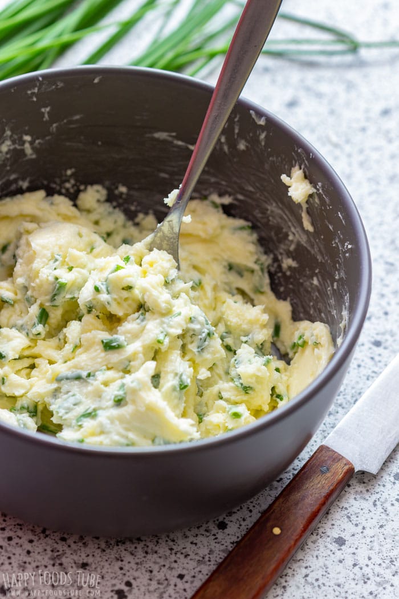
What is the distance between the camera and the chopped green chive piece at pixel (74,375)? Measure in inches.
13.1 inches
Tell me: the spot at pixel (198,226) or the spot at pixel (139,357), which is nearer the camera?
The spot at pixel (139,357)
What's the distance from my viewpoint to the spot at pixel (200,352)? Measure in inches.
13.5 inches
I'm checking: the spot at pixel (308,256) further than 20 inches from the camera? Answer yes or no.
No
